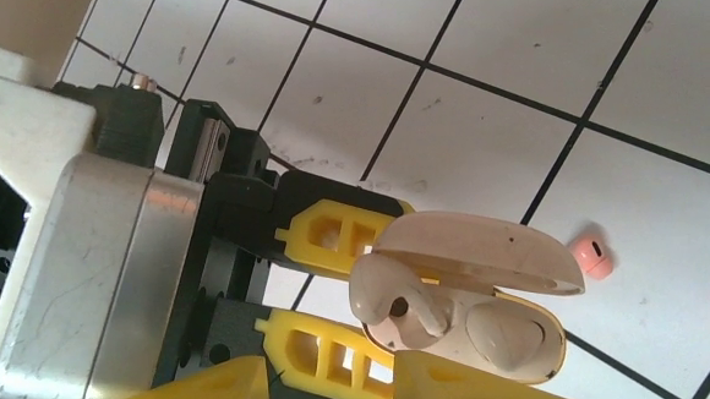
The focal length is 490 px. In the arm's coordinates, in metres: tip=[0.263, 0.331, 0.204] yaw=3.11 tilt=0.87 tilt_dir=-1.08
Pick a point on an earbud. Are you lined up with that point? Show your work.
Earbud: pixel (380, 280)
Where the gripper would land if lowered vertically: (516, 344)
Offset right in the picture: about -0.003 m
Offset up in the picture: about 0.021 m
Picture right, in the arm's axes = (cos(yaw), sin(yaw)) = (cos(3.11), sin(3.11)) = (-1.000, 0.032)
Picture up, in the arm's axes = (-sin(yaw), cos(yaw)) = (-0.032, -1.000)
Move = offset right * picture right + offset up * picture up = -0.003 * (-1.000, 0.032) + 0.021 * (-0.032, -1.000) = (0.002, -0.021) m
Target = tip + move = (0.263, 0.331) + (0.002, -0.021) = (0.265, 0.310) m
Distance to move = sqrt(0.002^2 + (-0.021)^2) = 0.021 m
Lined up (within 0.02 m)? 0.021 >= 0.02, so no
